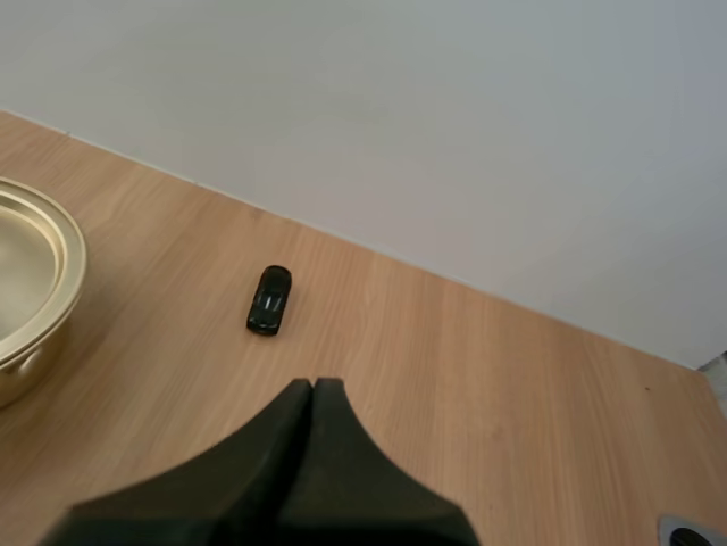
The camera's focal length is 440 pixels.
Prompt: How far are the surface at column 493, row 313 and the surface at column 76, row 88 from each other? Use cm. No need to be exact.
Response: about 47 centimetres

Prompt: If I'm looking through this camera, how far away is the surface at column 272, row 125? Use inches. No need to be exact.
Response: about 16 inches

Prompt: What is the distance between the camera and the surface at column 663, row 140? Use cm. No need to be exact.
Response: about 35 centimetres

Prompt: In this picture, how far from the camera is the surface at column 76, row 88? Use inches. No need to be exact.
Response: about 16 inches

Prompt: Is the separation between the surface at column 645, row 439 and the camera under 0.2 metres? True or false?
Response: false

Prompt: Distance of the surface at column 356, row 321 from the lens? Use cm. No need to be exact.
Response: about 41 centimetres

